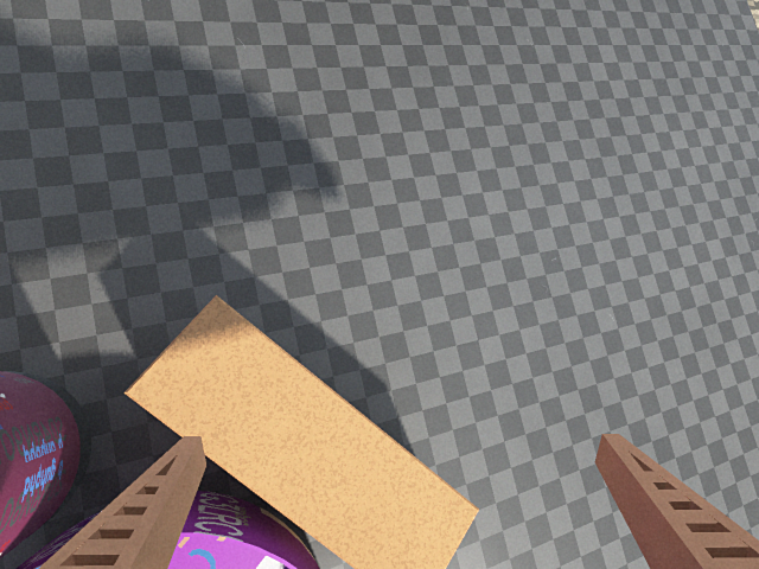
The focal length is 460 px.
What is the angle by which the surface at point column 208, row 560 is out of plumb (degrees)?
90°
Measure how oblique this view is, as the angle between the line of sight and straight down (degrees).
21°
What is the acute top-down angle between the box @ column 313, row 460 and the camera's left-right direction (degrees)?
38°
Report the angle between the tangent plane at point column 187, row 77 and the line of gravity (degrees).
90°
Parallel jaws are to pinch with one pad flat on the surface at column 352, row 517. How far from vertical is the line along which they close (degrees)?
0°
